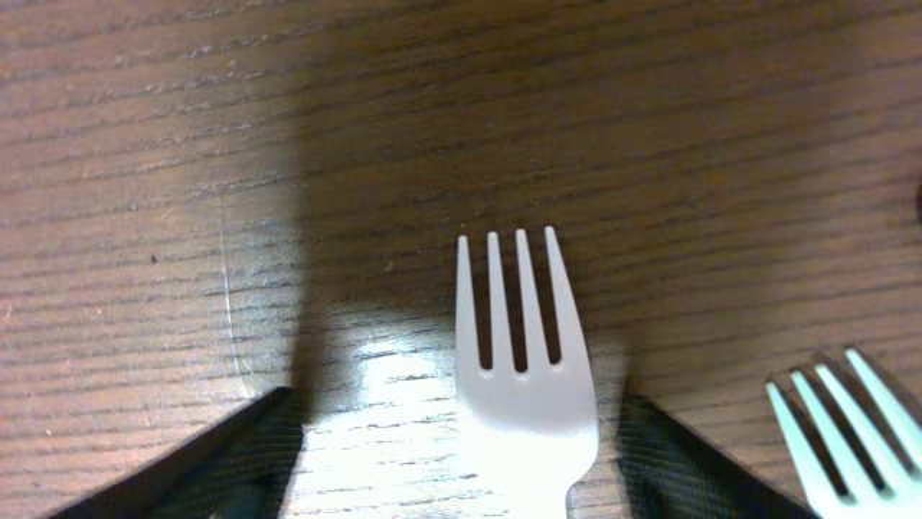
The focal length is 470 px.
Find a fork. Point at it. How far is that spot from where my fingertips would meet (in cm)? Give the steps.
Where the fingertips would meet: pixel (455, 429), depth: about 9.5 cm
Fork: pixel (526, 411), depth: about 8.5 cm
Forward = object depth - fingertip depth = 8.5 - 9.5 = -1.0 cm
Right of the fingertips: about 1.3 cm
Down from the fingertips: about -0.7 cm
Total distance = sqrt(forward^2 + right^2 + down^2) = sqrt((-1.0)^2 + 1.3^2 + (-0.7)^2) = 1.8 cm
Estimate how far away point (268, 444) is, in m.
0.08
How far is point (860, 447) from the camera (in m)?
0.09
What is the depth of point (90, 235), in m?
0.09
